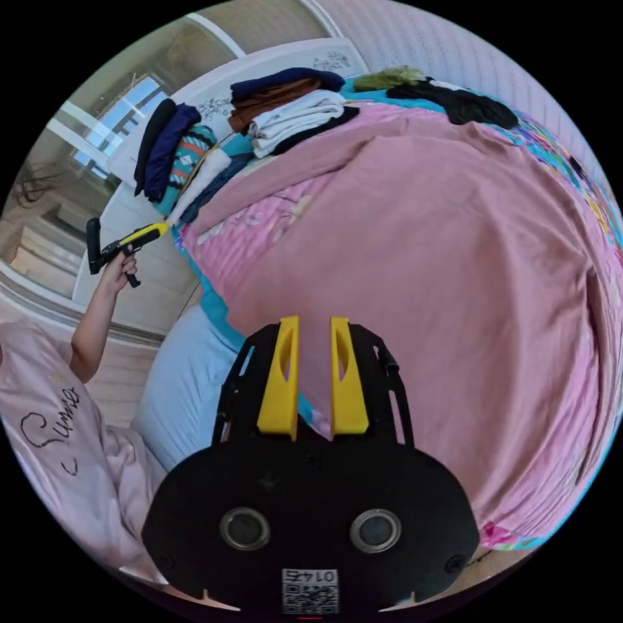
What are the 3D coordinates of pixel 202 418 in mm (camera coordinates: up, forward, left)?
(-197, 285, 217)

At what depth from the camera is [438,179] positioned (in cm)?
23.8

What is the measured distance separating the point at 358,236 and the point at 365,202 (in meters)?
0.079

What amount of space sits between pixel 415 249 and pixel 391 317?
108 mm

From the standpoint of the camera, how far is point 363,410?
6.3 centimetres

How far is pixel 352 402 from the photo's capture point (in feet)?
0.218

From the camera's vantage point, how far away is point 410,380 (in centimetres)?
18.7

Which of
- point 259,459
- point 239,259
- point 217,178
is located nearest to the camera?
point 259,459

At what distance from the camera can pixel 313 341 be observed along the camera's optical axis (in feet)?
0.818

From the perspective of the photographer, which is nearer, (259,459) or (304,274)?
(259,459)

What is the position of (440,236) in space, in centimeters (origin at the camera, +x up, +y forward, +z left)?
(12.0, 21.5, -18.8)

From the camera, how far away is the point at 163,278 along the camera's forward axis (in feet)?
3.703

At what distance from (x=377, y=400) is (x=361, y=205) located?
31.2cm

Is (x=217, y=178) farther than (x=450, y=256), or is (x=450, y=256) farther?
(x=217, y=178)

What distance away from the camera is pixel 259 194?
0.384 meters

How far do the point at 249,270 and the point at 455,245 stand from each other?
0.355 meters

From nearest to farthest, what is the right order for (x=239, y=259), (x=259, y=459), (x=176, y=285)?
1. (x=259, y=459)
2. (x=239, y=259)
3. (x=176, y=285)

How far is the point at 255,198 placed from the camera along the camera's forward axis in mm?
386

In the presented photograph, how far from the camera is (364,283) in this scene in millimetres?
240

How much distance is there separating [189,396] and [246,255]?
0.306 metres

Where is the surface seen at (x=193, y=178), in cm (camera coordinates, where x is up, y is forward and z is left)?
(52.4, 47.7, 45.3)

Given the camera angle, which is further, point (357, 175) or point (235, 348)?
point (235, 348)

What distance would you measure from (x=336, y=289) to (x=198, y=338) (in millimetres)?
315
